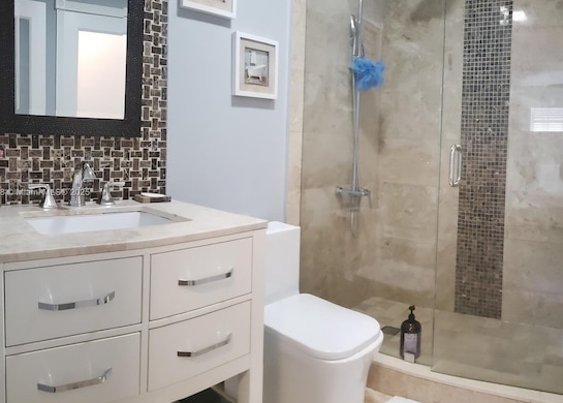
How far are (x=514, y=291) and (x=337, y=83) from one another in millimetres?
1576

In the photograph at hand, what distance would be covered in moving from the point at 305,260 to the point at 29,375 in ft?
5.56

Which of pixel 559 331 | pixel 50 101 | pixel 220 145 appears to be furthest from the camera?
pixel 559 331

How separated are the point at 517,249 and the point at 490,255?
0.15 m

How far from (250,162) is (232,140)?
15 centimetres

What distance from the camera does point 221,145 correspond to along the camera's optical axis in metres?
2.28

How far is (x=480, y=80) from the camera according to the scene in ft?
9.65

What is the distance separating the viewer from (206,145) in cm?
222

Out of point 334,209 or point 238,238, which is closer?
point 238,238

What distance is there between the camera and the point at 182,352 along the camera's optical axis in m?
1.40

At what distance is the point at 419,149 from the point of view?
3.18 m

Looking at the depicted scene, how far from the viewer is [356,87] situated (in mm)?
2972

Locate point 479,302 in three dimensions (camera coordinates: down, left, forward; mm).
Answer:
(600, -1183, 3048)

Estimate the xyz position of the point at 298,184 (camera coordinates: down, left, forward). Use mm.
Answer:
(-89, -86, 2662)

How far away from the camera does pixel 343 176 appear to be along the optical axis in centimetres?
296

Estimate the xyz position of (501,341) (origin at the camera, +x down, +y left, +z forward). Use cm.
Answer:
(73, -114, 266)

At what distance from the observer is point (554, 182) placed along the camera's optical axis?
280 cm

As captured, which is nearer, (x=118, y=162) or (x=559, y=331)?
(x=118, y=162)

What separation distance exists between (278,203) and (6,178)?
126 cm

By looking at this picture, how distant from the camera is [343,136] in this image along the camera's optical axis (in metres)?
2.94

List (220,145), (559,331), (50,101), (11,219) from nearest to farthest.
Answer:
(11,219) → (50,101) → (220,145) → (559,331)

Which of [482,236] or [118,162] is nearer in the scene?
[118,162]

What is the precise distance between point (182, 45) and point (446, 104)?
1.66 m
